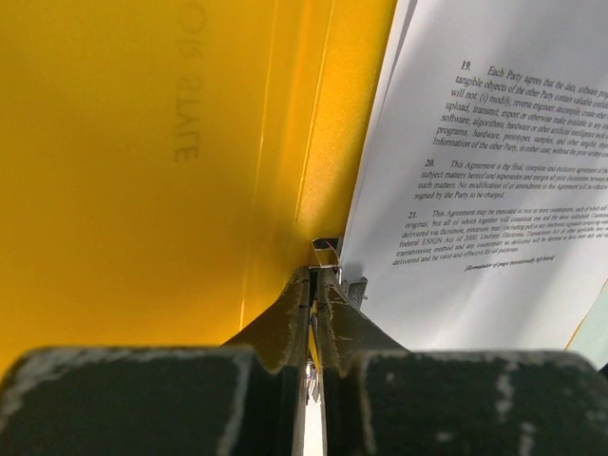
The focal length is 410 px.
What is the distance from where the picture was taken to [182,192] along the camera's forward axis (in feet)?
0.349

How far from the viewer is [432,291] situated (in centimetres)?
18.0

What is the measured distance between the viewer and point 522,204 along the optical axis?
175mm

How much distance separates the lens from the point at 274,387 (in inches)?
1.79

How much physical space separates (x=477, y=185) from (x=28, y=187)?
0.468 feet

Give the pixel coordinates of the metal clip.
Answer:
(353,286)

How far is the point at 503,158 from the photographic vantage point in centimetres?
15.3

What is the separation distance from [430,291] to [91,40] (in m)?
0.153

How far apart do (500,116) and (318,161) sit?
0.232 ft

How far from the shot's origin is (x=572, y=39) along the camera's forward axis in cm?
13.5

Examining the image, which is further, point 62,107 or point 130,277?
point 130,277

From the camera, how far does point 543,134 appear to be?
6.12 inches

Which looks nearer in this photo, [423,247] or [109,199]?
[109,199]

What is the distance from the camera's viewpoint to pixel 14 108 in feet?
0.266

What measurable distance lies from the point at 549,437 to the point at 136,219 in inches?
3.84

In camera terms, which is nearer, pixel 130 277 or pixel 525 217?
pixel 130 277

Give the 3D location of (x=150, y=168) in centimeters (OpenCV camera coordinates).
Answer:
(-3.7, -1.4, 9.9)

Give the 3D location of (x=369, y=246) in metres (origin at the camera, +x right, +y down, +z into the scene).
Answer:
(0.023, 0.007, 0.147)
